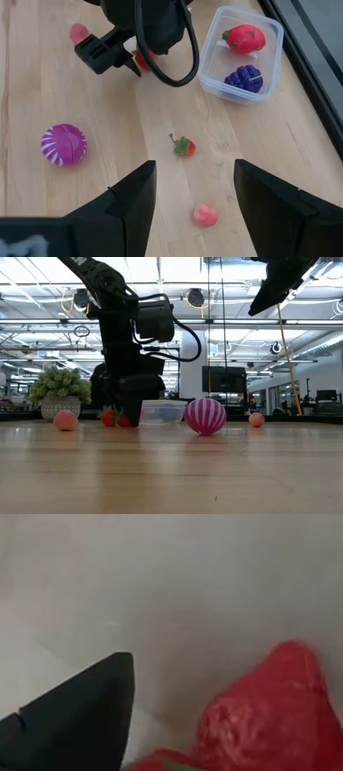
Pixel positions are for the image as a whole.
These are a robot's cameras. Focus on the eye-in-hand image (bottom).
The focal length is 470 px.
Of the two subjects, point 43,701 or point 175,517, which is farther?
point 175,517

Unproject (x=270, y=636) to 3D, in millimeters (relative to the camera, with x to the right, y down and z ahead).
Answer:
(25, -2, 114)

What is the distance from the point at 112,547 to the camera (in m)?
0.120

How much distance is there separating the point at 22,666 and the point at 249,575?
0.068 meters

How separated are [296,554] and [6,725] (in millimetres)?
73

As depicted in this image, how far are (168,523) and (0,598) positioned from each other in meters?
0.052

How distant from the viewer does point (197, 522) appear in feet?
0.370

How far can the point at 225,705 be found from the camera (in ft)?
0.339

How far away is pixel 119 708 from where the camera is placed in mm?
97

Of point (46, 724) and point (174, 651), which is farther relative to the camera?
point (174, 651)

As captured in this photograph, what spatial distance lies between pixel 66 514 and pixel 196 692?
57 mm

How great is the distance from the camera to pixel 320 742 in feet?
0.322

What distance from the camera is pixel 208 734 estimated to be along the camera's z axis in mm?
105

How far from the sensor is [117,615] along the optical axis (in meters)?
0.123

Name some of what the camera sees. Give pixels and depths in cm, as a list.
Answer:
- red strawberry (273, 728): 9.8 cm

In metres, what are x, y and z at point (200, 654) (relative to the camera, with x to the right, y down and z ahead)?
(0.008, 0.003, 0.119)

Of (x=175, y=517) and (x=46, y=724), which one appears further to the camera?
(x=175, y=517)

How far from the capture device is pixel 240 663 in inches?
4.61
